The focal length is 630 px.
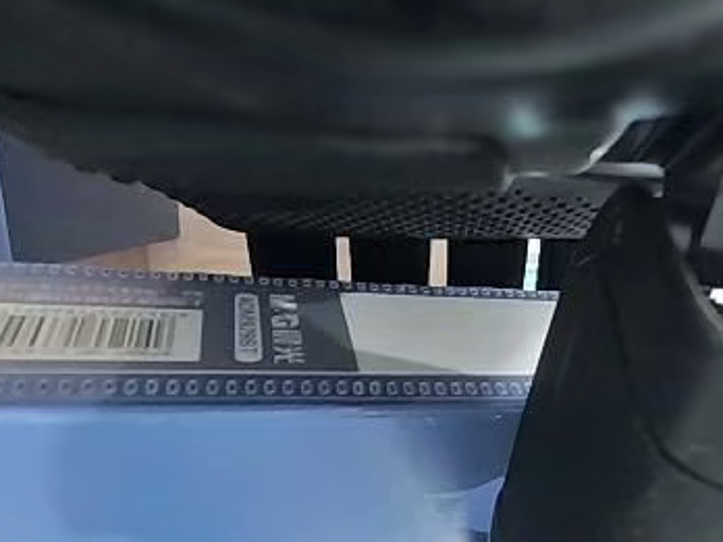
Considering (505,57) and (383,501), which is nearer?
(505,57)

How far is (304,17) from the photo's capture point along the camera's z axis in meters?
0.052

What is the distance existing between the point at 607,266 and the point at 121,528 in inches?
3.72

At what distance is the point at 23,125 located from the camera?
66mm

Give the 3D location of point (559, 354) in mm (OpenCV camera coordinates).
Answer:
(22, 9, 66)

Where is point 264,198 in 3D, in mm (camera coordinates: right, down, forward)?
(-12, -9, 89)

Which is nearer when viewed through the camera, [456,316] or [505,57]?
[505,57]

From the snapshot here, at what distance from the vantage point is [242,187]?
0.066 metres

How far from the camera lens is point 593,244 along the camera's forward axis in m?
0.073

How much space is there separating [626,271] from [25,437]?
0.094 m

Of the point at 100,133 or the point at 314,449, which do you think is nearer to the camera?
the point at 100,133

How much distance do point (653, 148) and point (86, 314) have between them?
9.9cm

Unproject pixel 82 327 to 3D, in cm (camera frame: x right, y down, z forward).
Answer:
(-4.8, 1.1, 11.9)

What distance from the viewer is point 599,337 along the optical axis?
0.060 meters

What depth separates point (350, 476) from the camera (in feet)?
0.341

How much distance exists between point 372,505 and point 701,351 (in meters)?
0.070

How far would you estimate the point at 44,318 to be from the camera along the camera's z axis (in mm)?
122

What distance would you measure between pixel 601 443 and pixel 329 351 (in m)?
0.058

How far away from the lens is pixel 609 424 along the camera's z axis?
5.8 cm

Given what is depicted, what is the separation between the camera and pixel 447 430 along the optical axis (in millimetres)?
97
